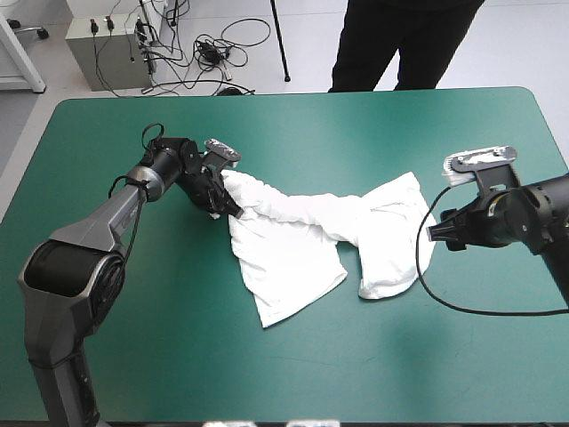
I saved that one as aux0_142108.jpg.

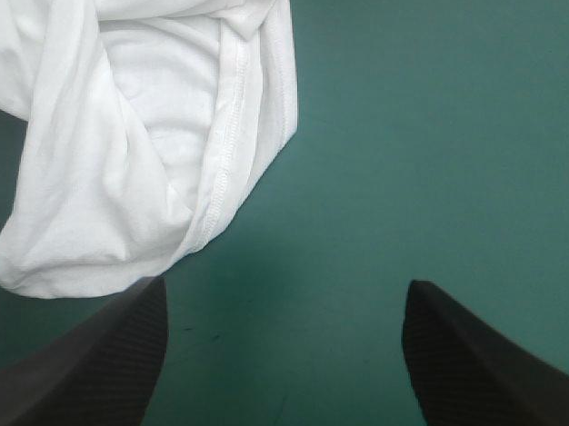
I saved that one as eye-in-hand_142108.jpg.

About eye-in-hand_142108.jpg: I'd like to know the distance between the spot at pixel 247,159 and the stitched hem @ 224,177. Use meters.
~0.020 m.
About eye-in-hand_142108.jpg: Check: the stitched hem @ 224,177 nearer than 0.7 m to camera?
Yes.
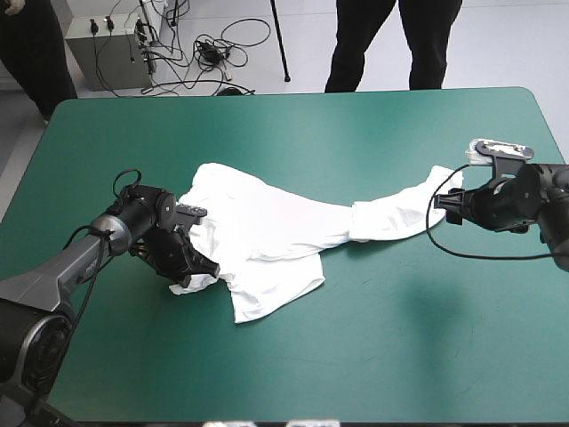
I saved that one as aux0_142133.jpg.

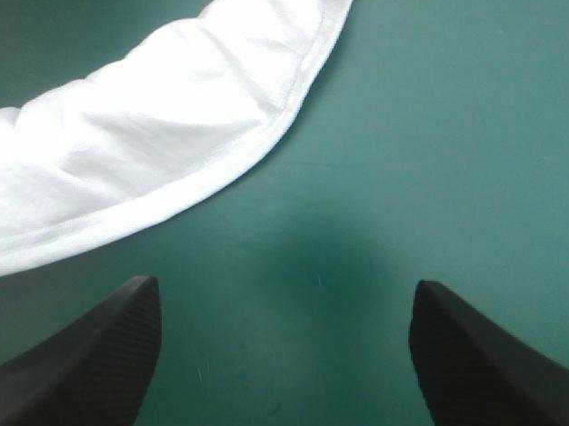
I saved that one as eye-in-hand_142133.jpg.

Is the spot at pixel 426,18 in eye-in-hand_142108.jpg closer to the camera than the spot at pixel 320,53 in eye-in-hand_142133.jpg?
No.
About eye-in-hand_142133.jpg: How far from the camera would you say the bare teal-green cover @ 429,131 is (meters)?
~0.248 m.
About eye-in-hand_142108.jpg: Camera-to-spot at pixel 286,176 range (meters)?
~0.311 m.
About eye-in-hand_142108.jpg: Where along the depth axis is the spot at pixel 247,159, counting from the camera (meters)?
~0.302 m.
